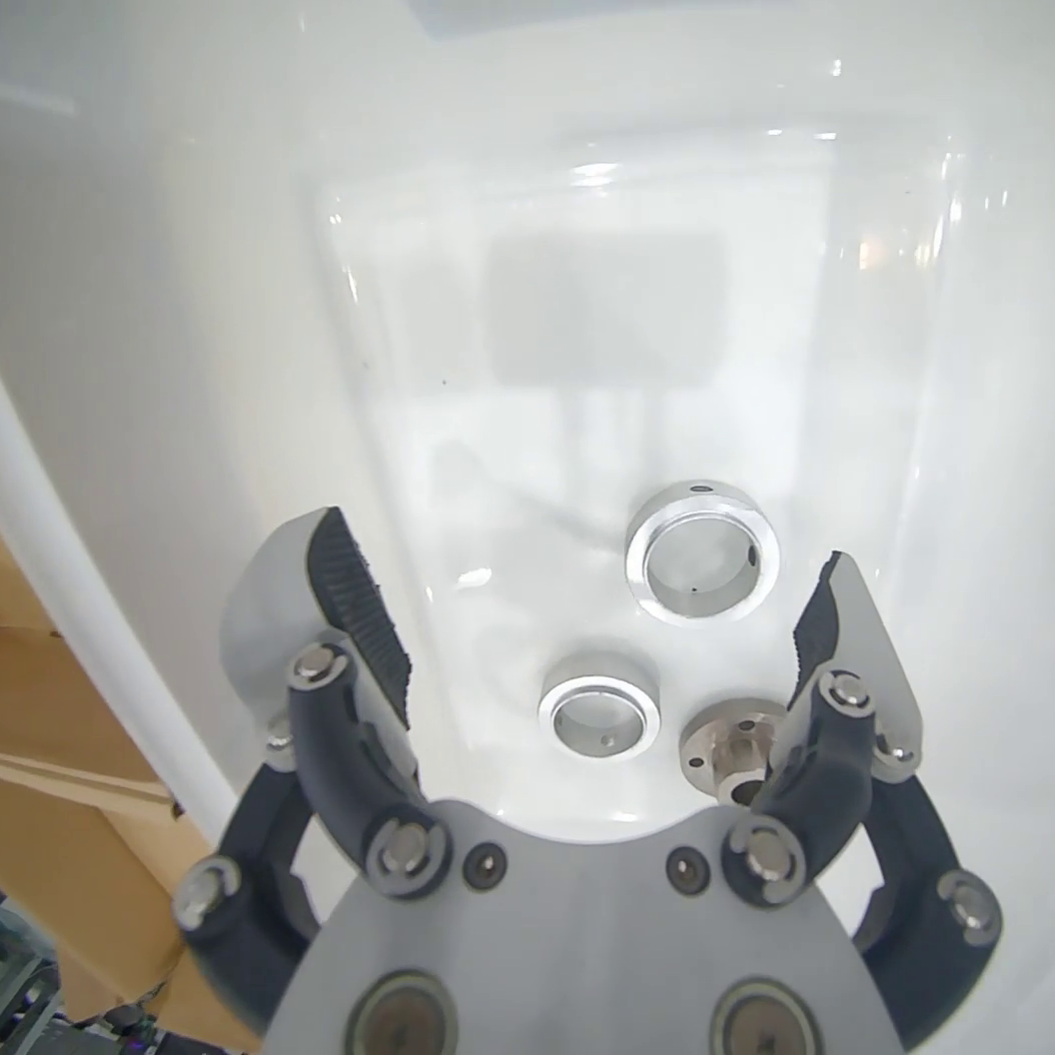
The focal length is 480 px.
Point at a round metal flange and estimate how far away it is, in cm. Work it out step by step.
Position in the image: (701, 550)
Endpoints: (625, 552), (778, 552)
Apparent span = 778 - 625 = 153 px
Real span: about 4.8 cm
Depth = focal length * real span / apparent span = 480 * 4.8 / 153 = 15.1 cm
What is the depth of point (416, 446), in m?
0.159
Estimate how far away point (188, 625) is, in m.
0.147
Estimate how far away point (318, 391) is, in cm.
15.3
